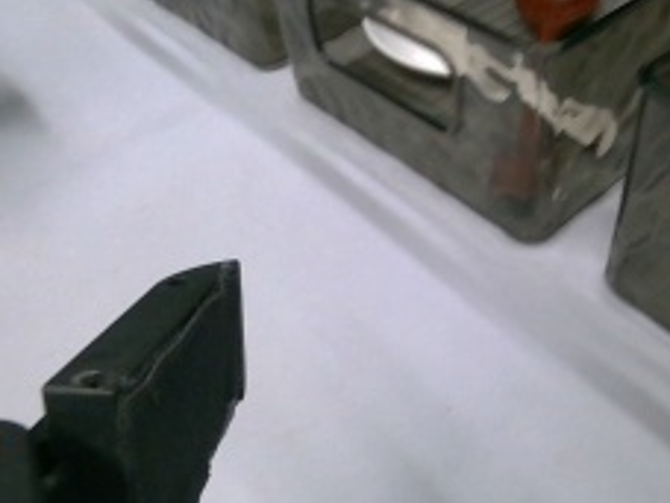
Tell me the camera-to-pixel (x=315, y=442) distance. 7.1 inches.
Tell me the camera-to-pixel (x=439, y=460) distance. 6.6 inches.
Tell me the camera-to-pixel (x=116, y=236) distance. 10.2 inches.
